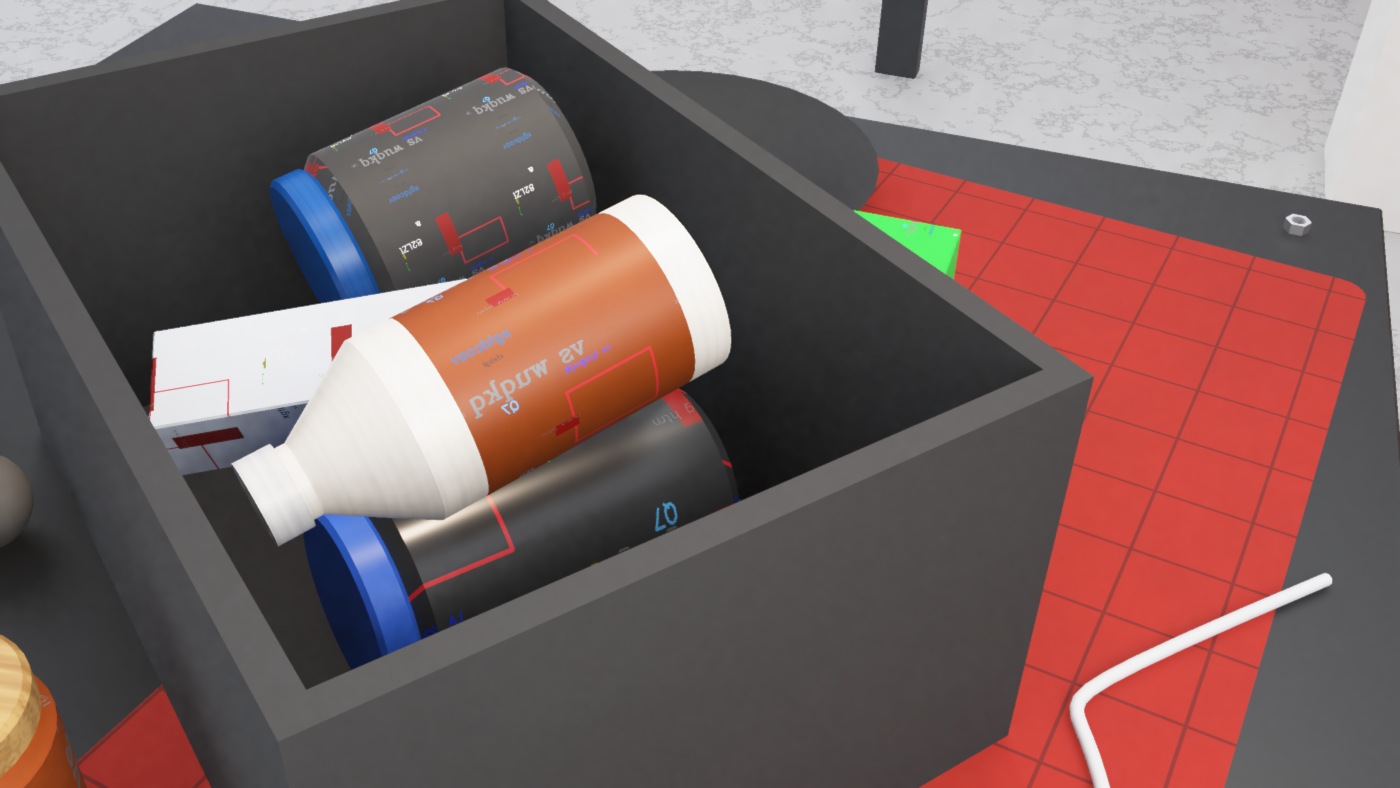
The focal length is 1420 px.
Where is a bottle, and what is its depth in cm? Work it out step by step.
Location: (497, 375)
Edges: (254, 508), (703, 258)
Span in pixels = sqrt((703 - 254)^2 + (508 - 258)^2) = 514 px
Real span: about 16.4 cm
Depth = focal length * real span / span in pixels = 1420 * 16.4 / 514 = 45.3 cm
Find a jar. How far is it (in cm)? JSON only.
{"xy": [436, 191], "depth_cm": 56.3}
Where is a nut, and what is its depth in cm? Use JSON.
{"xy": [1297, 224], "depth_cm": 84.1}
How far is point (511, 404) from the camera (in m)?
0.449
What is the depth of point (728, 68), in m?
2.958
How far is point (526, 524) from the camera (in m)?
0.513
